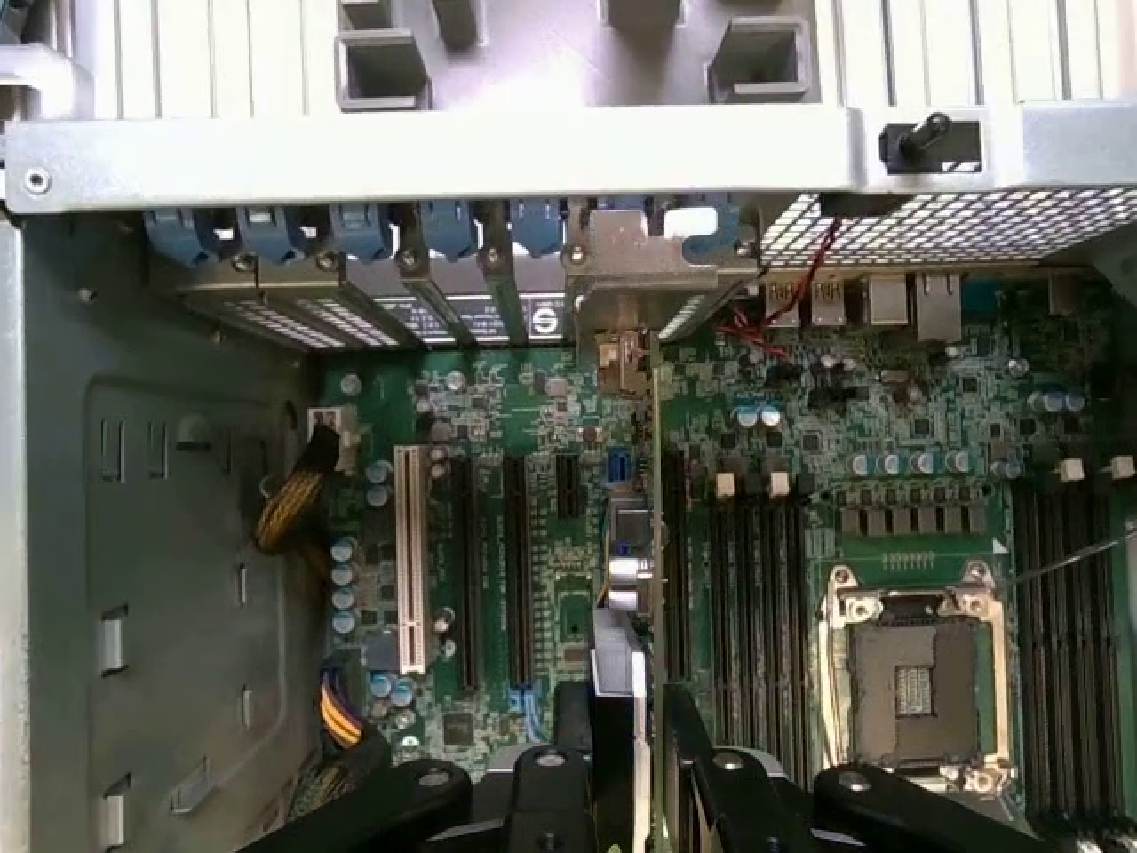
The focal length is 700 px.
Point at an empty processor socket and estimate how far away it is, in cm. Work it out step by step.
Pixel: (912, 669)
Edges: (818, 682), (1007, 673)
Span in pixels = √((1007 - 818)² + (682 - 673)²) = 189 px
Real span ≈ 7.7 cm
Distance = focal length · real span / span in pixels = 700 · 7.7 / 189 = 28.5 cm
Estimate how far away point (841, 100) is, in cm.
31.0
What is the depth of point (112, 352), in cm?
15.6
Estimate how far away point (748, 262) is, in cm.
17.2
